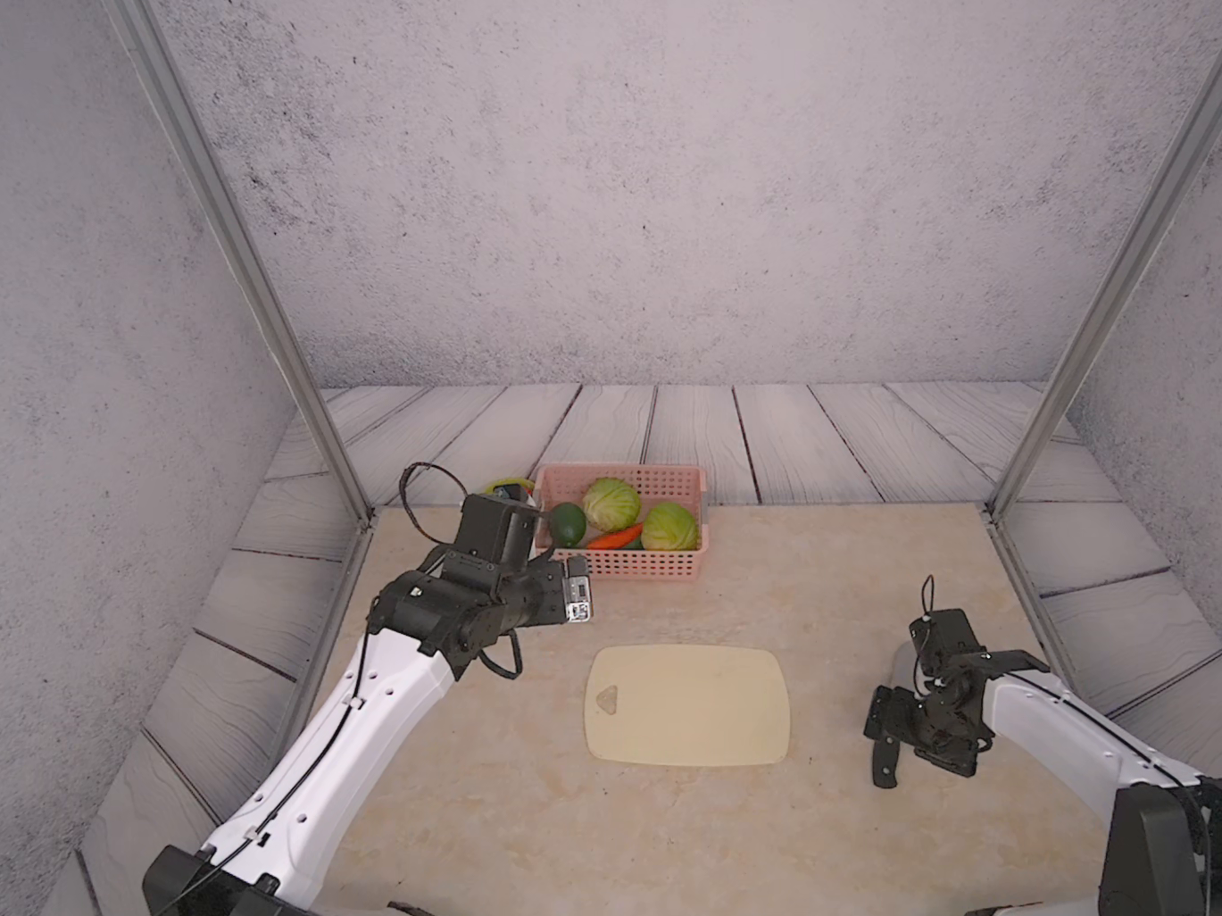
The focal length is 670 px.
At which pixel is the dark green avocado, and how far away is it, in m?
(564, 521), 1.168 m
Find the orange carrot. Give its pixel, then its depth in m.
(618, 538), 1.175 m
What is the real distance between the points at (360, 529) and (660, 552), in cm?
59.8
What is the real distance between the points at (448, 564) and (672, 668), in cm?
51.5
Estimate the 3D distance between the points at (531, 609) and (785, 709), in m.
0.476
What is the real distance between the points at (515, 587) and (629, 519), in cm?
54.5
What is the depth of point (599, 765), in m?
0.922
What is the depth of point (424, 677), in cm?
48.2
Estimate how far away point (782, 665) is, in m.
1.019
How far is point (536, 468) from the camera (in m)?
1.203
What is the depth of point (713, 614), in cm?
108.2
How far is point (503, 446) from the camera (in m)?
1.169
